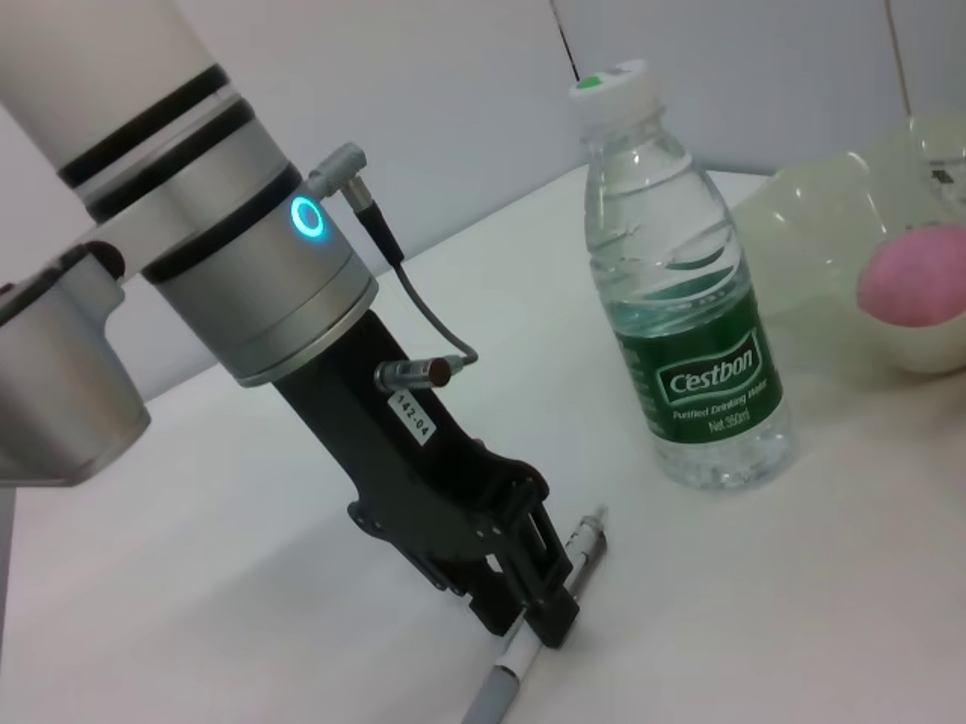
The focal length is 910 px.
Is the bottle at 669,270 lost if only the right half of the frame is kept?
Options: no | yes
no
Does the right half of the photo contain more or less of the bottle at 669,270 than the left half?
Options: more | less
more
